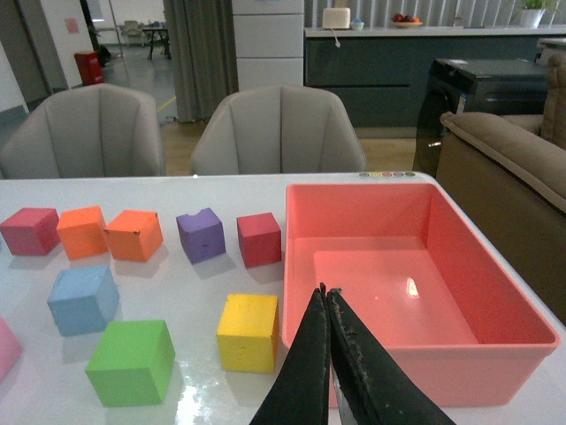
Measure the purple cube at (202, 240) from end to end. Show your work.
Real span ≈ 7.4 cm
Edge pixels: (196, 215), (208, 258)
Apparent span = √((208 - 196)² + (258 - 215)²) = 45 px
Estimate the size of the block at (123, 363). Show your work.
Real span ≈ 8.7 cm
Edge pixels: (87, 365), (172, 361)
Apparent span = √((172 - 87)² + (365 - 361)²) = 85 px
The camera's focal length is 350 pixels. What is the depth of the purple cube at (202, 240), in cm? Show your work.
Distance from the camera = focal length · real span / apparent span = 350 · 7.4 / 45 = 57.6 cm
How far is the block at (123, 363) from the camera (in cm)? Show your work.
Distance from the camera = focal length · real span / apparent span = 350 · 8.7 / 85 = 35.8 cm
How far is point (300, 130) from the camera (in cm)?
102.6
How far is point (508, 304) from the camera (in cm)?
37.4
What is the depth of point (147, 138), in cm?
98.6
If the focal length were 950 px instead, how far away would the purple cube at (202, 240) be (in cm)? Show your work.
Distance from the camera = focal length · real span / apparent span = 950 · 7.4 / 45 = 156.2 cm
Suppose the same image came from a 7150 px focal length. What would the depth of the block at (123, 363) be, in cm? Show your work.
Distance from the camera = focal length · real span / apparent span = 7150 · 8.7 / 85 = 731.8 cm
